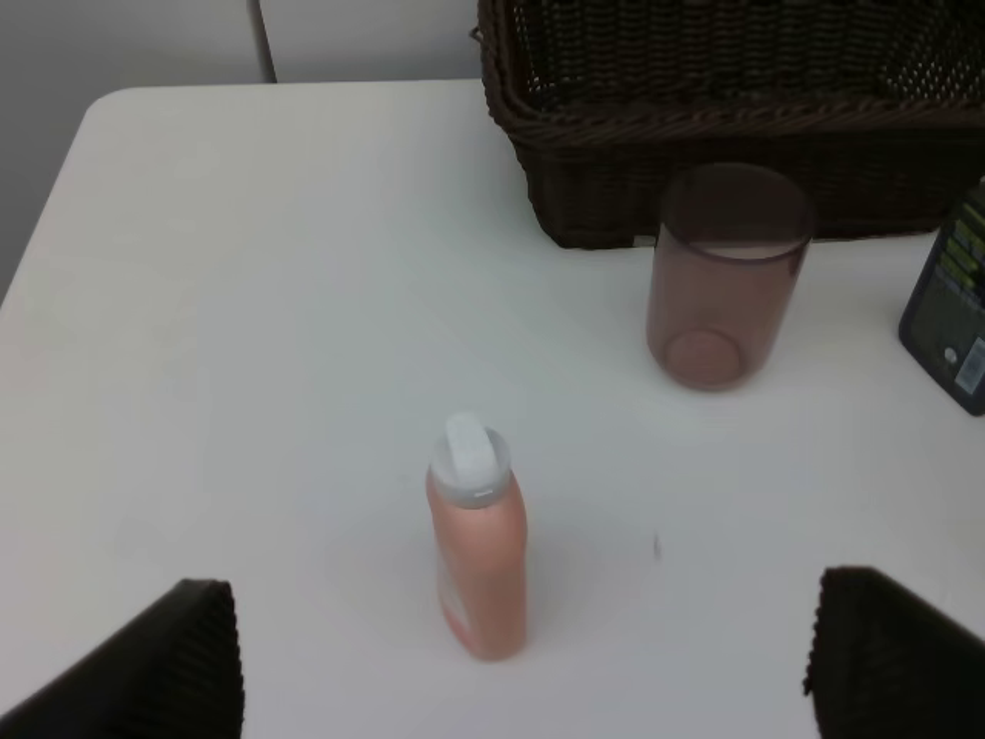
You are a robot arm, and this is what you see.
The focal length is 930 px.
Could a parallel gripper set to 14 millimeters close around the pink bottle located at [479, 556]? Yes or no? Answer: No
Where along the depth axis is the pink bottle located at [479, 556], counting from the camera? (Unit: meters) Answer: ~0.321 meters
